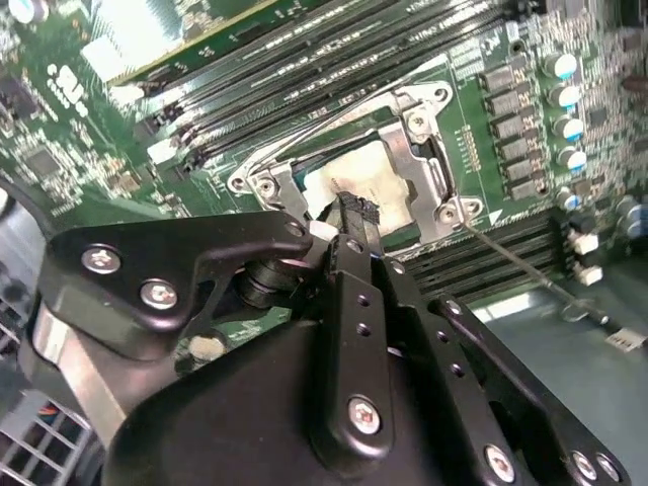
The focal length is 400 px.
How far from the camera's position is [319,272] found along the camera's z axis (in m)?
0.113

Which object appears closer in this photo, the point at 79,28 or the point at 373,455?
the point at 373,455

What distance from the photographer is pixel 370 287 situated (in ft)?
0.328

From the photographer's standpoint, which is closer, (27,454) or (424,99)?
(424,99)

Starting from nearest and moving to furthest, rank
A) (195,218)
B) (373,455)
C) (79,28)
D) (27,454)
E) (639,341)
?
1. (373,455)
2. (195,218)
3. (79,28)
4. (639,341)
5. (27,454)

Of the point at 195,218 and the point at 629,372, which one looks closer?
the point at 195,218

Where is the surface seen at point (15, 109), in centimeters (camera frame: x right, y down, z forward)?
(-12.6, -5.4, 16.3)

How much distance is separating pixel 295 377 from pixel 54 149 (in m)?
0.163

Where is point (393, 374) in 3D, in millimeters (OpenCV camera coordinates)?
(15, 28, 85)

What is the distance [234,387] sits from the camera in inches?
2.50

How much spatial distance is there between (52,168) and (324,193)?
0.399ft

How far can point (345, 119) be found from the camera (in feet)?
0.543

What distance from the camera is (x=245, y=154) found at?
0.569 ft

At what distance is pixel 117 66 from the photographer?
0.155 m

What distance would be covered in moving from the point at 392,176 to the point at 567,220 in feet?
0.269

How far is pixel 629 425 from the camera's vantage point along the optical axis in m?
0.152

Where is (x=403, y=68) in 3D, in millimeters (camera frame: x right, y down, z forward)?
(32, -67, 155)

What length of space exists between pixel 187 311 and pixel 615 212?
20.5cm

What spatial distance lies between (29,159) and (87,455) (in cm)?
17.6

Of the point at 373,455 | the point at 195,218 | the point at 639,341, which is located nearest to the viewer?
the point at 373,455

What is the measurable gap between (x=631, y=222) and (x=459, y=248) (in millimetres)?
79

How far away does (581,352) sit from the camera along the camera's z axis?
18.2 cm

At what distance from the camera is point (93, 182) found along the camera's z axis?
18.0 cm
